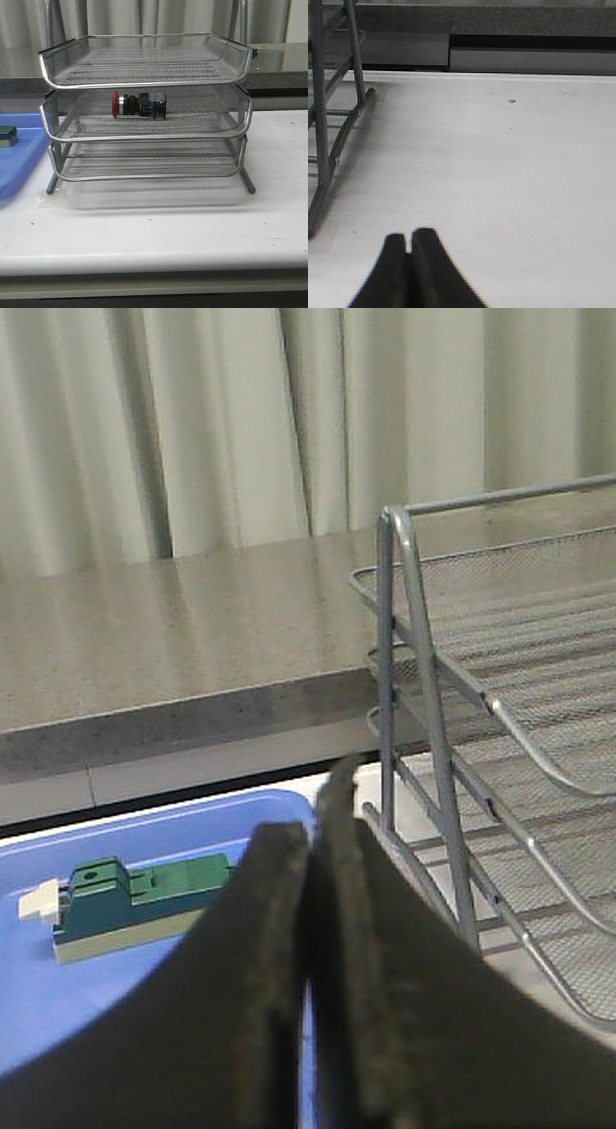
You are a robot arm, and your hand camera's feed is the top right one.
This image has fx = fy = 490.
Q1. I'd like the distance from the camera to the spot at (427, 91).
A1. About 630mm.

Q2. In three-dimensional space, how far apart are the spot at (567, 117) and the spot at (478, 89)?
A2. ~123mm

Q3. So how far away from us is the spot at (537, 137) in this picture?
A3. 535mm, roughly.

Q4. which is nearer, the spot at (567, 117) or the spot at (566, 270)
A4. The spot at (566, 270) is closer.

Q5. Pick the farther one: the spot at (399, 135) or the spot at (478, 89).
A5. It's the spot at (478, 89).

